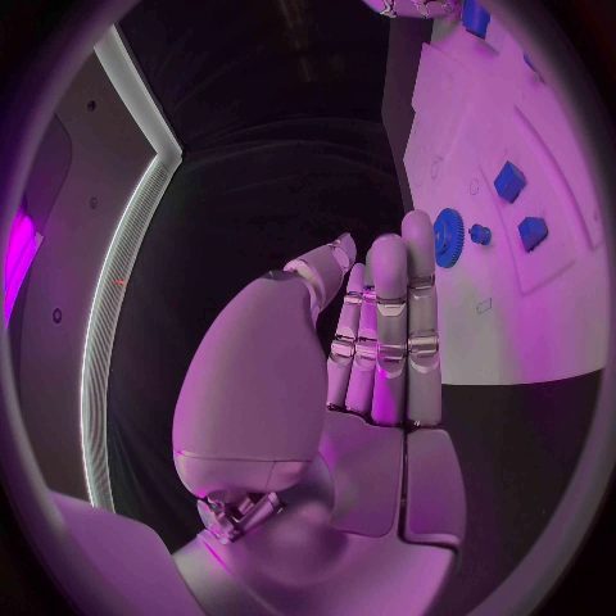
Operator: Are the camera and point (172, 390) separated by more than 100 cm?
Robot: No.
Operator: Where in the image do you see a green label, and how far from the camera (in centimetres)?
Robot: Not in this picture.
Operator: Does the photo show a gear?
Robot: Yes.
